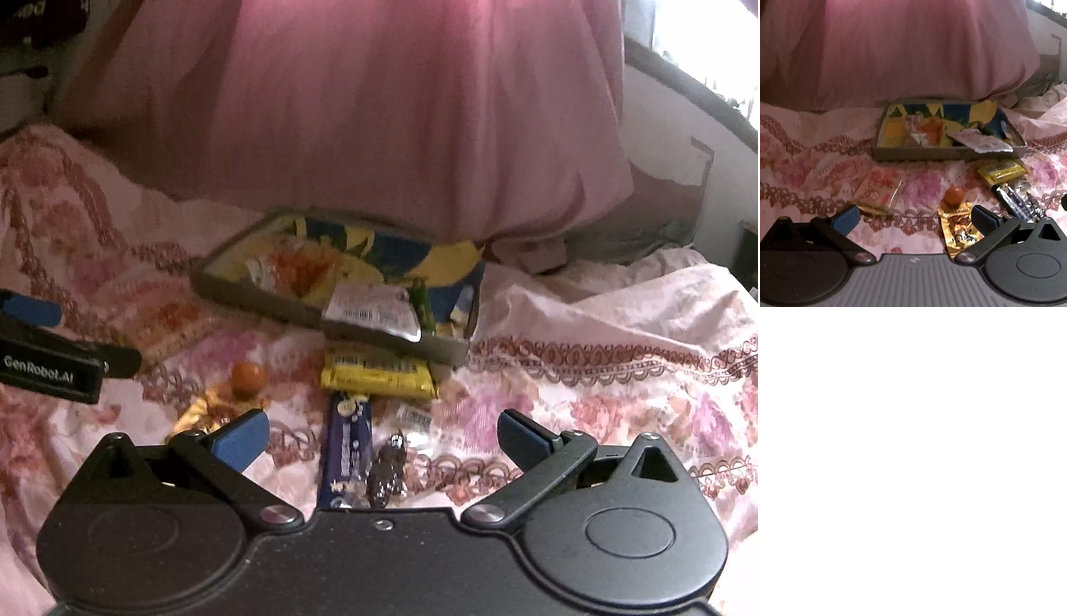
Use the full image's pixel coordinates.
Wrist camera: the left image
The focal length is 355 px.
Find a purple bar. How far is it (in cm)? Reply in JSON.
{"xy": [345, 445], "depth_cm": 27.1}
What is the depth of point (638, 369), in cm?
35.6
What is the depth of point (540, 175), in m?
0.521
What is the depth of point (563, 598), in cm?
3.4
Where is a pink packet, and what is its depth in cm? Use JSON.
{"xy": [168, 323], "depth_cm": 34.2}
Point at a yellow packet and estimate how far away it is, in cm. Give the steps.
Pixel: (376, 374)
Opposite edges: (324, 366), (433, 382)
Size in the image = √((433 - 324)² + (382 - 366)²) = 110 px
Real size ≈ 10.4 cm
Distance from the camera = focal length × real size / size in the image = 355 × 10.4 / 110 = 33.6 cm
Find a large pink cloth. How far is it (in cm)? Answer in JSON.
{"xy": [403, 109], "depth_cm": 58.7}
